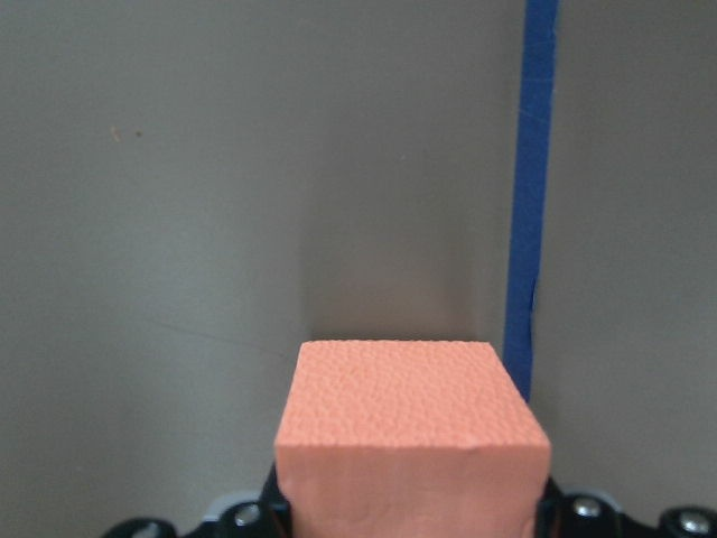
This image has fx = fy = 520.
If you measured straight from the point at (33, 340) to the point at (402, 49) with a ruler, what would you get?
Around 149 mm.

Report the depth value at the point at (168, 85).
Looks like 156 mm.

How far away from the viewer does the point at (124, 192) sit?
161 mm, roughly.

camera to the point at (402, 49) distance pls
Somewhere near 154 mm.

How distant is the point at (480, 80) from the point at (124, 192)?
Roughly 113 mm in a straight line.

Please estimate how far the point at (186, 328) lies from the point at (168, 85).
Best guess: 75 mm.

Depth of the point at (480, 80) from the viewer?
About 155 mm from the camera.

